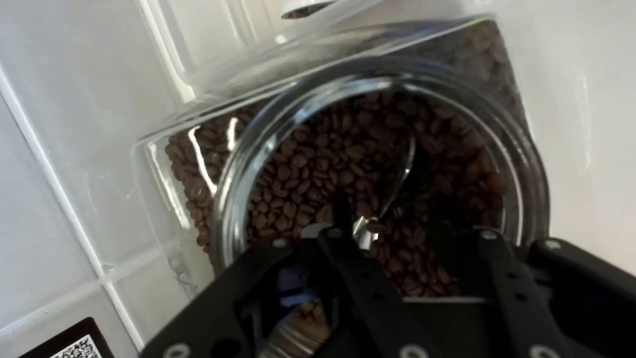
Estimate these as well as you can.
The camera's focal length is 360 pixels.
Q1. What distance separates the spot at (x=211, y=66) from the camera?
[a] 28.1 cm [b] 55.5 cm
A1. a

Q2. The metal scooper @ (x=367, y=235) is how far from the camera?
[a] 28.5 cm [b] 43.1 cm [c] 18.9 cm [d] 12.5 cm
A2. c

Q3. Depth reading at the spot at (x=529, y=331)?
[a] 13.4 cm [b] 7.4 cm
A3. b

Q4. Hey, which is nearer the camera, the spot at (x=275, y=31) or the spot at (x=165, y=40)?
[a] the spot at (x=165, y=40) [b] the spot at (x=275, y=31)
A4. a

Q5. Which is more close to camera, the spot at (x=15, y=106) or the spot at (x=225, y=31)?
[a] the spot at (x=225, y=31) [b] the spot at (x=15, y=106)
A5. b

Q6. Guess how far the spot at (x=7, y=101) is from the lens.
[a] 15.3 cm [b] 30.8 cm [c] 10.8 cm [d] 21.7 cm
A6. d

